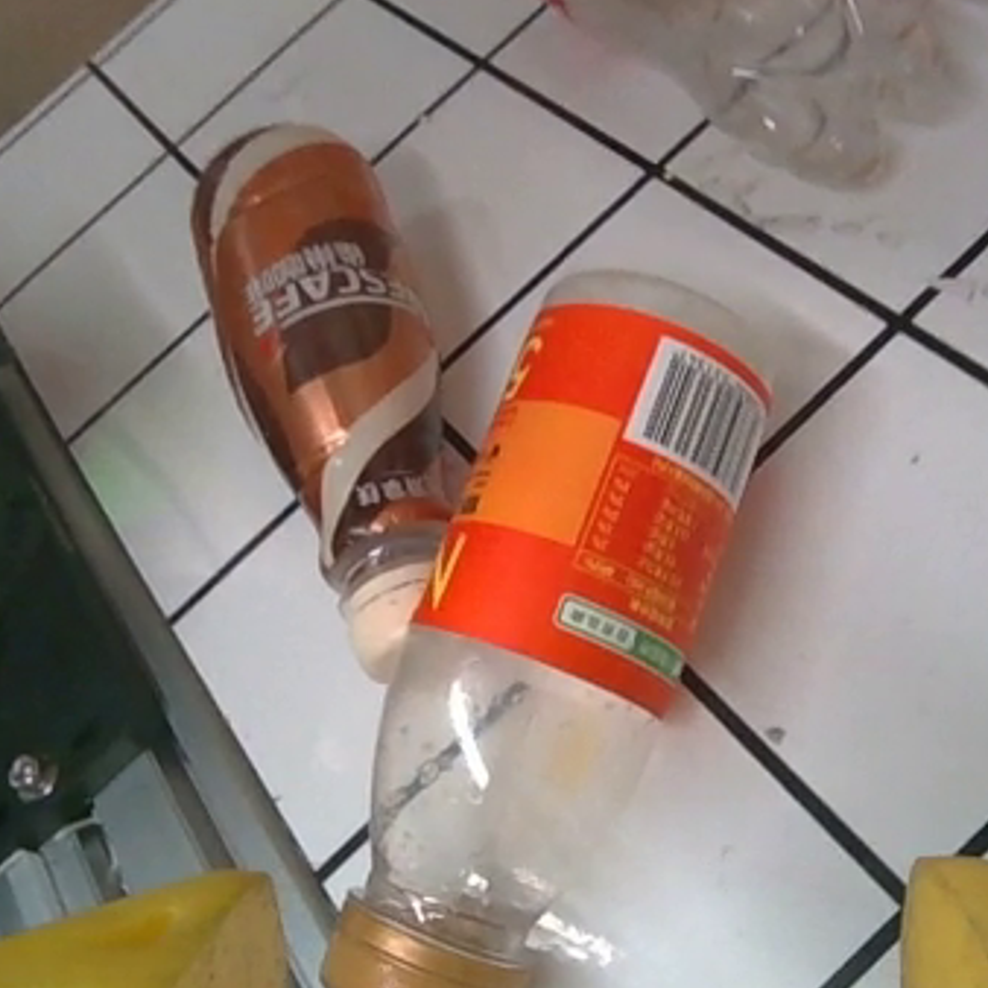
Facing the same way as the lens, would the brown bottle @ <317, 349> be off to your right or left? left
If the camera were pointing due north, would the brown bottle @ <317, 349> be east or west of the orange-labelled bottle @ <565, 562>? west
